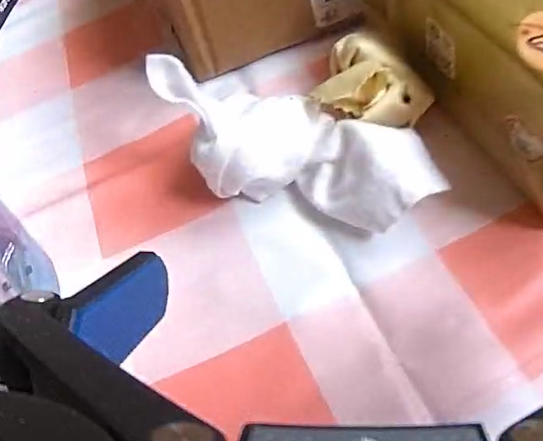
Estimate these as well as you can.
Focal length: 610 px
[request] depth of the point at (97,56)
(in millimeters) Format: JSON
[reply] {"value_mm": 314}
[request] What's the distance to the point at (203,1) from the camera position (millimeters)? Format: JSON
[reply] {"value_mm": 239}
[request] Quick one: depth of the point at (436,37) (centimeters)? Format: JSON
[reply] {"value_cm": 20.7}
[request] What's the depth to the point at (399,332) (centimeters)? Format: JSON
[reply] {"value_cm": 19.0}
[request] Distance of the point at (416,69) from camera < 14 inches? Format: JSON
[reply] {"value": true}
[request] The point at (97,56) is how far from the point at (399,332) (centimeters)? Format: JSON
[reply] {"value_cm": 22.0}
